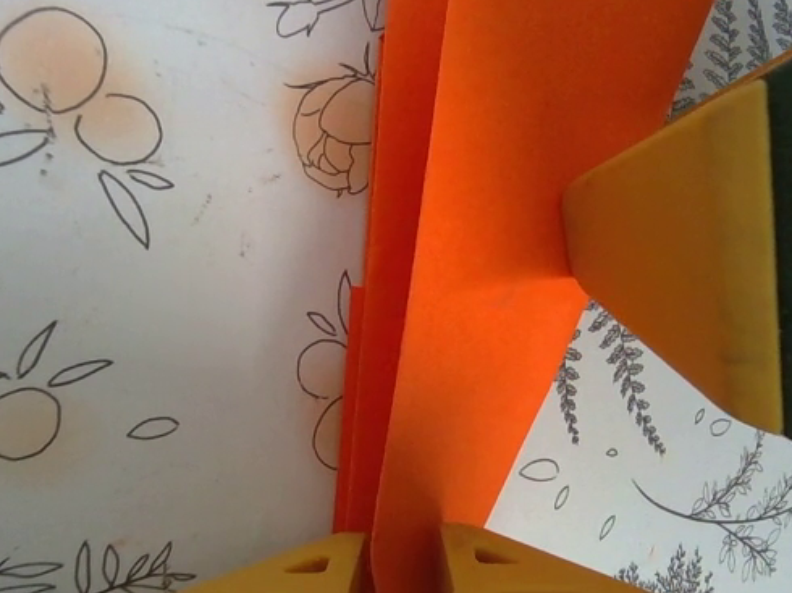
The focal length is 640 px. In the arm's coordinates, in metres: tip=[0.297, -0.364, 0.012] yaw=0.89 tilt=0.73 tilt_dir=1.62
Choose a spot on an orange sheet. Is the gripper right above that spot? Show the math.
Orange sheet: at (572, 29)
Spot straight below the gripper: (400, 558)
Error right in the picture ≈ 0.021 m
Error up in the picture ≈ 0.077 m
Picture right, in the arm's axes = (cos(yaw), sin(yaw)) = (cos(0.89), sin(0.89)) = (0.629, 0.777)
Picture up, in the arm's axes = (-sin(yaw), cos(yaw)) = (-0.777, 0.629)
Move = error right * picture right + error up * picture up = 0.021 * (0.629, 0.777) + 0.077 * (-0.777, 0.629) = (-0.047, 0.065) m
New position = tip + move = (0.297, -0.364) + (-0.047, 0.065) = (0.250, -0.299) m
Distance to move = sqrt((-0.047)^2 + 0.065^2) = 0.080 m
Lined up (within 0.02 m)? 0.080 >= 0.02, so no
